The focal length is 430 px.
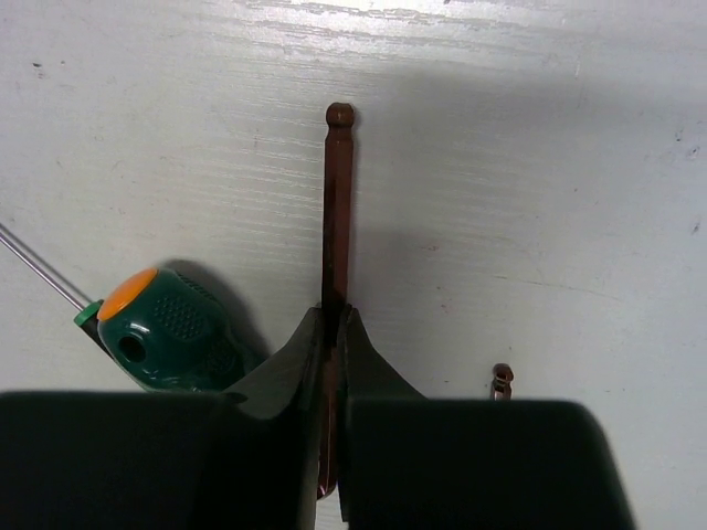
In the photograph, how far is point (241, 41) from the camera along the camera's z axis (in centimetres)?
11.6

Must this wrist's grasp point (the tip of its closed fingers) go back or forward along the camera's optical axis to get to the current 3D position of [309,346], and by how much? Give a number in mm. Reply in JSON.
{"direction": "back", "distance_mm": 42}

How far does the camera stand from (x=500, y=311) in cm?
14.3

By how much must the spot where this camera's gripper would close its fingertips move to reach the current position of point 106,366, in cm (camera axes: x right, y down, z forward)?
(-9.0, 2.0, 1.8)

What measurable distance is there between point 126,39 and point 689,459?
0.237 m

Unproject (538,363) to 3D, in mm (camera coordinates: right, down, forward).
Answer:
(64, 32, 150)

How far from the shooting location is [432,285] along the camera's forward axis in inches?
5.55

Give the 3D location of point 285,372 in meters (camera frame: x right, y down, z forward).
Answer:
(-0.014, 0.021, 0.090)

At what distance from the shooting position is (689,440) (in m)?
0.157

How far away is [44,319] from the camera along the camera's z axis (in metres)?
0.161

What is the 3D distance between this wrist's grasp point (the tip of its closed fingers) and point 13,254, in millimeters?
115

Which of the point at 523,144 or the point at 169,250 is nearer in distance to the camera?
the point at 523,144

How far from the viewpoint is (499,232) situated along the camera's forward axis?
132 mm

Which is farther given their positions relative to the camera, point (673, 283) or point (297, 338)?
point (673, 283)

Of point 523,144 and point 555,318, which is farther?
point 555,318

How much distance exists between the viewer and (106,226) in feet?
0.468

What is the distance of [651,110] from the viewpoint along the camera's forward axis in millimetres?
114

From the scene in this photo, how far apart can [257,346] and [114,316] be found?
50mm

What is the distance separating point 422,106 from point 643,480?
0.544 feet

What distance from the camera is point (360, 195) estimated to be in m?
0.131

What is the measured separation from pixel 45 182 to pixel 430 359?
141 millimetres

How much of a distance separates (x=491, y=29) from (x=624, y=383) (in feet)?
0.408

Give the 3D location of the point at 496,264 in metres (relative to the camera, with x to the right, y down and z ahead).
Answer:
(0.045, -0.002, 0.136)

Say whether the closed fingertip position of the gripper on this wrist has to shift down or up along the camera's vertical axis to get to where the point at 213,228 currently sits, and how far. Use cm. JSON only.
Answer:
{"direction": "up", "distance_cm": 3.1}

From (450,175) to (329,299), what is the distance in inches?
2.15
